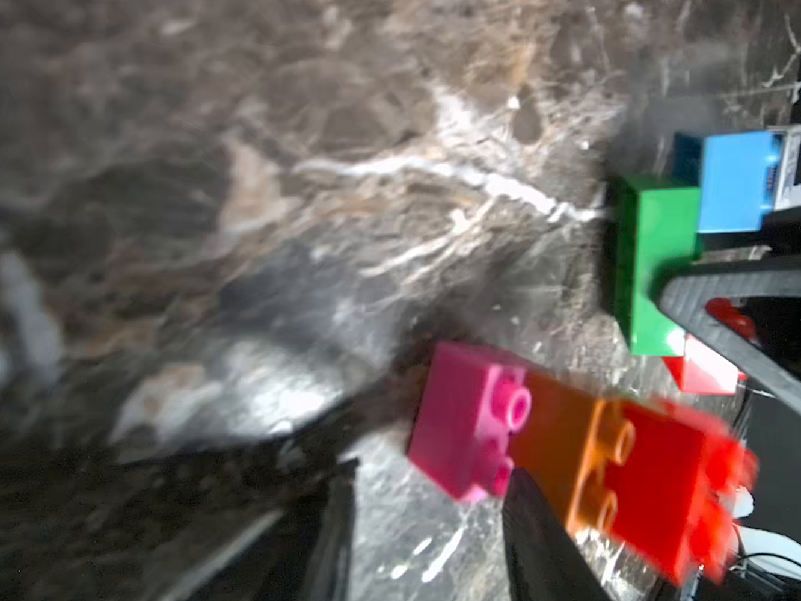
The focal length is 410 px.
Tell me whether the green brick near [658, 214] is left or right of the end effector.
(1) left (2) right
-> 2
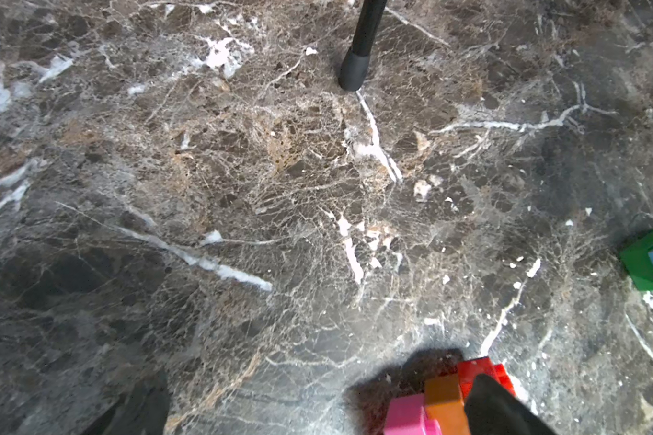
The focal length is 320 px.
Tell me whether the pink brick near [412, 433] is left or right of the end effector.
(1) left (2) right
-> 2
